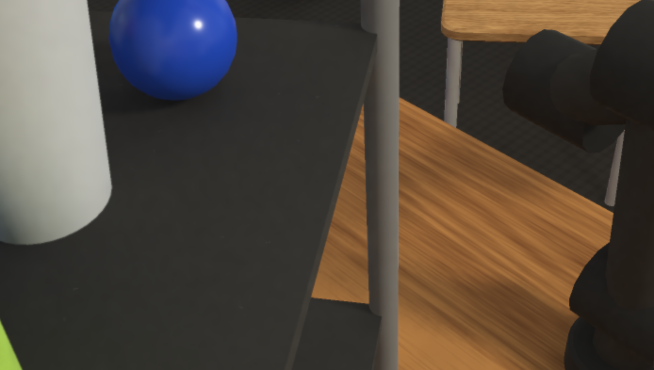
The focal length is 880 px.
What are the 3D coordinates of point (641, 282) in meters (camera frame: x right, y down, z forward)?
(0.243, 0.076, 0.686)

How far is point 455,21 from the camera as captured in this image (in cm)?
184.8

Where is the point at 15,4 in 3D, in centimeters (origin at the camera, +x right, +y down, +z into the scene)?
(-9.5, -5.5, 26.7)

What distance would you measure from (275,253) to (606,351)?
52.4cm

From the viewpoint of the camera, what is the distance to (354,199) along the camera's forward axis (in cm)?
100.5

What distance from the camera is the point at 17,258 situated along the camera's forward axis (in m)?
0.330

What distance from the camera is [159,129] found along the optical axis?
1.275ft

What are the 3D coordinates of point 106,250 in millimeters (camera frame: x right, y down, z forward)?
(-84, 25, 331)

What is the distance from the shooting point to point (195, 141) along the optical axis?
38.0 centimetres

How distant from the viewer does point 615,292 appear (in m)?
0.715

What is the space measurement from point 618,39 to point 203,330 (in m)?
0.384

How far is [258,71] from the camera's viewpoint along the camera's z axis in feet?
1.380

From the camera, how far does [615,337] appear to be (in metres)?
0.734

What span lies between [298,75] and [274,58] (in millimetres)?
20

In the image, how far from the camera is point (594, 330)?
0.798m
